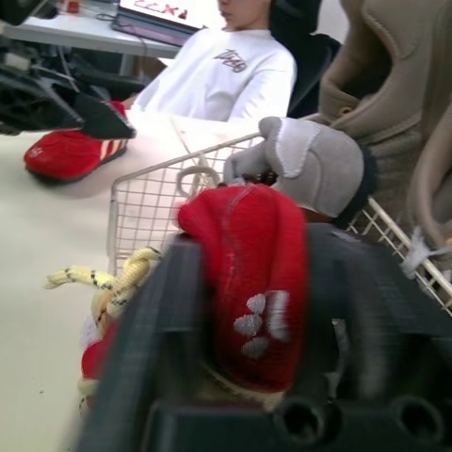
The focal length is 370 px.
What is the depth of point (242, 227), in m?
0.089
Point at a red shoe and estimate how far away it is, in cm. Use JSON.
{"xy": [64, 157], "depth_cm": 42.4}
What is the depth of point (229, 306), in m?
0.081
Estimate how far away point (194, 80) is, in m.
0.919
